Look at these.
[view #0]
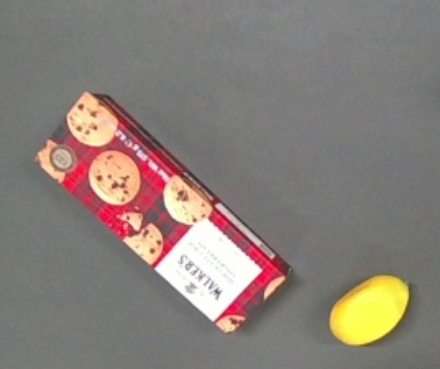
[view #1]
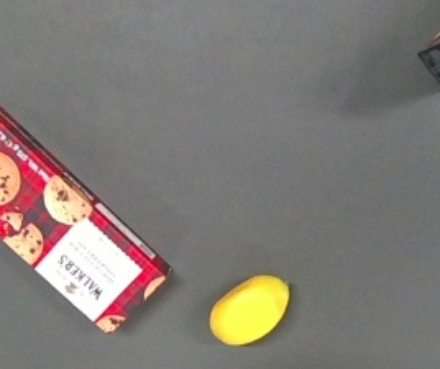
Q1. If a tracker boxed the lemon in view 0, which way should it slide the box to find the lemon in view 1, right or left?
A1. Left.

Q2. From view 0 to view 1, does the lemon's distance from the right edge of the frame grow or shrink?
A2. Grow.

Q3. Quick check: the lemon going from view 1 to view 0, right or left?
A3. Right.

